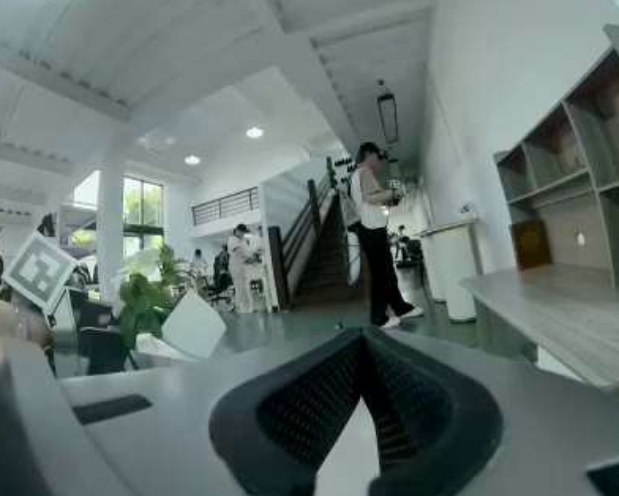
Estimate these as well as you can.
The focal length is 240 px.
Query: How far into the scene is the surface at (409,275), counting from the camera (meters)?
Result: 3.61 m
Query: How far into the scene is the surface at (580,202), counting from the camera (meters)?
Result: 0.51 m
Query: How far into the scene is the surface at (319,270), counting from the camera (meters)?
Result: 4.09 m
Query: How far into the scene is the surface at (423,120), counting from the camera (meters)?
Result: 2.94 m
